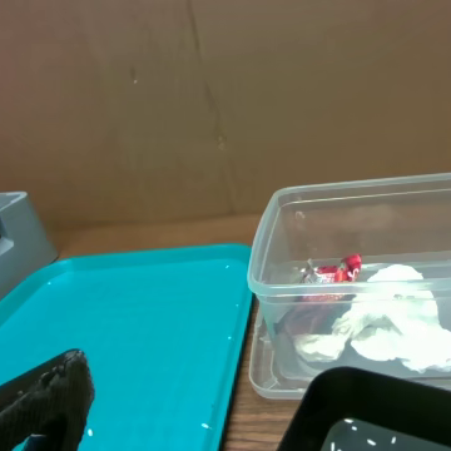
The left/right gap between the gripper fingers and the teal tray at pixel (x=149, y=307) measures 14.9 cm left.
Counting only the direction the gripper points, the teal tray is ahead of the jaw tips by 29.5 cm.
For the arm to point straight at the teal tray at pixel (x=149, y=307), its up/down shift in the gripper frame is 19.8 cm down.
